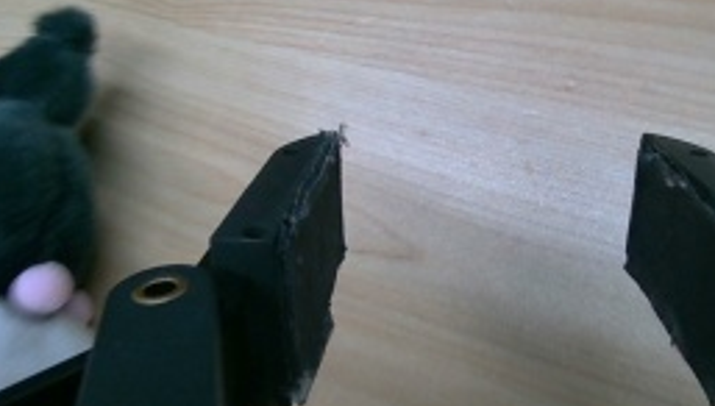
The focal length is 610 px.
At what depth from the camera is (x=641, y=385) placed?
0.12 meters

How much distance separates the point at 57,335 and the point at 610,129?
132 millimetres

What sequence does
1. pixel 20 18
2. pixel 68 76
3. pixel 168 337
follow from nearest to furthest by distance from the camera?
1. pixel 168 337
2. pixel 68 76
3. pixel 20 18

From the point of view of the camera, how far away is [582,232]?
0.14 m

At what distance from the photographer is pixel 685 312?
82mm

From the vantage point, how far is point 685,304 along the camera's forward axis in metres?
0.08

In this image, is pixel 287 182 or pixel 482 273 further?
pixel 482 273

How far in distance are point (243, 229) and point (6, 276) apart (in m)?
0.08

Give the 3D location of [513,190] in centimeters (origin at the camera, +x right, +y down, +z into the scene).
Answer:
(3.9, -0.3, 14.7)

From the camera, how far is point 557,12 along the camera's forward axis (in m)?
0.16

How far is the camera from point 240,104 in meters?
0.18

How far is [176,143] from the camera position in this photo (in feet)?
0.59

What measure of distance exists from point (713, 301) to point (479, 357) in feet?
0.22

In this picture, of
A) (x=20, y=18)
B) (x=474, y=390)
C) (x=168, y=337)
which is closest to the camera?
(x=168, y=337)

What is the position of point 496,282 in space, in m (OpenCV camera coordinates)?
(0.033, 0.018, 0.139)

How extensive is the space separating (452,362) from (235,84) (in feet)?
0.34

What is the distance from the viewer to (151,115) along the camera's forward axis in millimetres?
186

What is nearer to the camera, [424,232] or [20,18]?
[424,232]

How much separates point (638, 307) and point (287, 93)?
0.11 metres

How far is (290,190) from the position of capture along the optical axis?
3.37 inches

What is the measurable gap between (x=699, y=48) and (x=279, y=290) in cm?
13.4

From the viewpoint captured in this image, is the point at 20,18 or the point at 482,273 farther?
the point at 20,18

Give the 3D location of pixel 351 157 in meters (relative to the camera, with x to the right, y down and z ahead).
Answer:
(-0.001, -0.012, 0.163)
